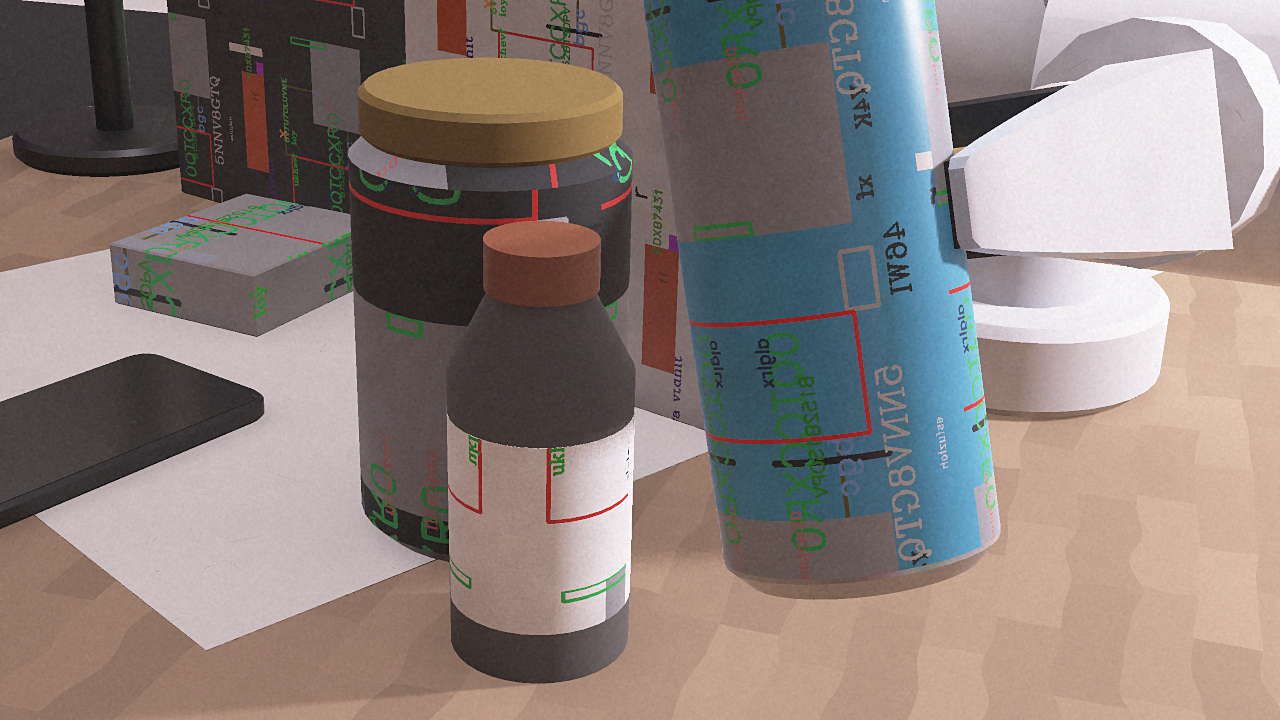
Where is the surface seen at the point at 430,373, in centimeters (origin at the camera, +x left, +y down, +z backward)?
(6.0, 0.4, -47.4)

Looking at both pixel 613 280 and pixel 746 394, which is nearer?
pixel 746 394

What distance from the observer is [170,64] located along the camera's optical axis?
16.440 ft

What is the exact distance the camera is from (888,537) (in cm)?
29.4

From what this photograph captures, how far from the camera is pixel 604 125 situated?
468 millimetres

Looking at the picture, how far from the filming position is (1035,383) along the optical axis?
60.6 centimetres

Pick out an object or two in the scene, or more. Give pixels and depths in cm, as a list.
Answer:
- box [237,264]: 66.8 cm

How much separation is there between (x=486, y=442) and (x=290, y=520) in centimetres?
12.9

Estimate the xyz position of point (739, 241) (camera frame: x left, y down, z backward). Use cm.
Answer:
(-1.8, -2.1, -29.3)

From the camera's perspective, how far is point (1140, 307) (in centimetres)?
62.7

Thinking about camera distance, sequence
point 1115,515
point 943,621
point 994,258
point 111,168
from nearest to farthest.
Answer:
point 943,621
point 1115,515
point 994,258
point 111,168

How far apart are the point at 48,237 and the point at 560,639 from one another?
1.457 ft

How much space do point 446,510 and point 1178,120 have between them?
23.9 cm

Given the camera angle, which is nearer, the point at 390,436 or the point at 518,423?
the point at 518,423

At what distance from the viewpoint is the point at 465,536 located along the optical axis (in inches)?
17.19

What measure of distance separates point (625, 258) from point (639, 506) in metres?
0.092

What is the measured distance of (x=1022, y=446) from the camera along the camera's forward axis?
0.592m

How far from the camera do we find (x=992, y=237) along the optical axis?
11.88 inches
